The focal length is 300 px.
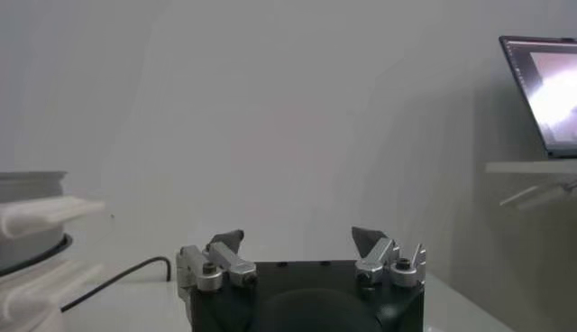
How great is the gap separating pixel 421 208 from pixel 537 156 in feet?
0.94

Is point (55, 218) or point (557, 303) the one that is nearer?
point (55, 218)

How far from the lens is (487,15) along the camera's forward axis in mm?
620

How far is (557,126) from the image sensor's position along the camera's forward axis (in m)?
0.50

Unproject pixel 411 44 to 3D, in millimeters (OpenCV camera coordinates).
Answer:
(247, -258, 603)

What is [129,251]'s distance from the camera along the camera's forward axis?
22.09 inches

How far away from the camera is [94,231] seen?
554 millimetres

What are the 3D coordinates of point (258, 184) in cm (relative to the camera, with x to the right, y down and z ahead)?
(-6.3, 2.6, 58.0)

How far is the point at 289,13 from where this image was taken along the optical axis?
577 millimetres

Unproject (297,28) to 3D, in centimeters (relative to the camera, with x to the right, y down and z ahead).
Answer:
(1.5, -27.9, 57.9)

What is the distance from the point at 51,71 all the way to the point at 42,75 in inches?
0.70

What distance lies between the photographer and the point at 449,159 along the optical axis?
0.62 m

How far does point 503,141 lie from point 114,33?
2.680ft

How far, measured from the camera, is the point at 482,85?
0.62 m

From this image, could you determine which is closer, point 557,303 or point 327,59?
point 327,59

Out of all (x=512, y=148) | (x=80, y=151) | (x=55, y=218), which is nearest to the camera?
(x=55, y=218)

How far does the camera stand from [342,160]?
59.5 centimetres

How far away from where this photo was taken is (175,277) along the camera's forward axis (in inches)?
22.39

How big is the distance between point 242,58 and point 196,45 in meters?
0.09

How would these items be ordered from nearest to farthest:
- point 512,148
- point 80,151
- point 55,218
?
point 55,218 < point 80,151 < point 512,148

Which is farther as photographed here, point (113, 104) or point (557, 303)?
point (557, 303)

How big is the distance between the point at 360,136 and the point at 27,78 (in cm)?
64.1

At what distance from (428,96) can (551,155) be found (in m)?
0.23
